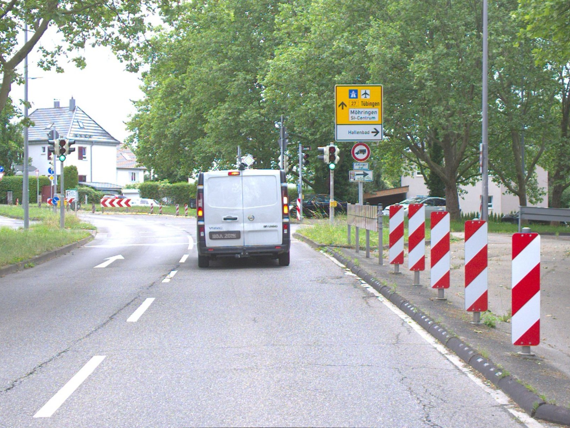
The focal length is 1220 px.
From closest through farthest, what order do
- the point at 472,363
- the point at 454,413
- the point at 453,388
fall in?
the point at 454,413, the point at 453,388, the point at 472,363

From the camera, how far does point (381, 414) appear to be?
28.0ft

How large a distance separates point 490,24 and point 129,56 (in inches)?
1097

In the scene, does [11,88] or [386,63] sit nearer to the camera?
[11,88]

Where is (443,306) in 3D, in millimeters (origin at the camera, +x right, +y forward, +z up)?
(1984, 15308, -1156)

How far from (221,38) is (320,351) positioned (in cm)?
6480

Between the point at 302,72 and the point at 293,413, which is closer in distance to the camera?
the point at 293,413

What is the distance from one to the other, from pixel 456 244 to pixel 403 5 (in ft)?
131

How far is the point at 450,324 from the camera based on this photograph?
43.3ft

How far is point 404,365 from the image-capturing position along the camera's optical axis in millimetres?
10860

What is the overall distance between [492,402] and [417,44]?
46158 millimetres

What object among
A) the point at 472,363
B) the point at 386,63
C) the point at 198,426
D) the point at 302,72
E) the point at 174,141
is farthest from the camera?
the point at 174,141

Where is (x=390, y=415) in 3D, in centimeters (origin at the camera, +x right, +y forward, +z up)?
(73, 842, -138)

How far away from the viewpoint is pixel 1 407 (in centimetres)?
894

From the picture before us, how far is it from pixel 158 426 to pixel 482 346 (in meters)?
4.20

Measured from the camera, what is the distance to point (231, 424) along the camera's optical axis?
8.07m

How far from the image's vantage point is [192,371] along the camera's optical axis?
420 inches

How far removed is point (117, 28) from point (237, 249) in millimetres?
15743

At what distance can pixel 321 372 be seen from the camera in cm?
1046

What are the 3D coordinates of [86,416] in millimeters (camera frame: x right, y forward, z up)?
(-1363, 8374, -1383)

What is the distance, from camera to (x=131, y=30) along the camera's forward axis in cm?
3317

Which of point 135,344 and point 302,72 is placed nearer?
point 135,344

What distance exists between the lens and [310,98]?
5957 cm
